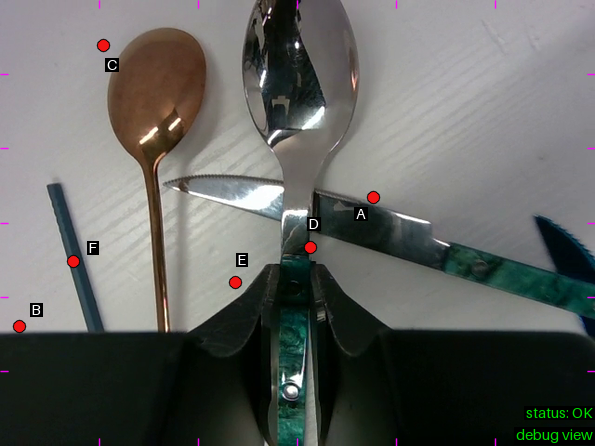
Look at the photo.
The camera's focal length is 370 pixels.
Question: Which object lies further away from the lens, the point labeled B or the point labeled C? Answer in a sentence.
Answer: The point labeled B lies farther out.

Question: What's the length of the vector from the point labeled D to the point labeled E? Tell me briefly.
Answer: Roughly 0.037 m in a straight line.

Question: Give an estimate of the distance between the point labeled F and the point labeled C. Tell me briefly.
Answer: About 0.096 m, straight-line.

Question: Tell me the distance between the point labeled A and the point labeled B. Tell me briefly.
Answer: Best guess: 0.181 m.

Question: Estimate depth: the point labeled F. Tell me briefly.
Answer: Around 0.168 m.

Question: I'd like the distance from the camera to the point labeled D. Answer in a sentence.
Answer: Its depth is about 0.153 m.

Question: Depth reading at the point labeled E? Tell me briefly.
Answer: 0.160 m or so.

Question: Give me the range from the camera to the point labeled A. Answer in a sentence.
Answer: I'd say 0.147 m.

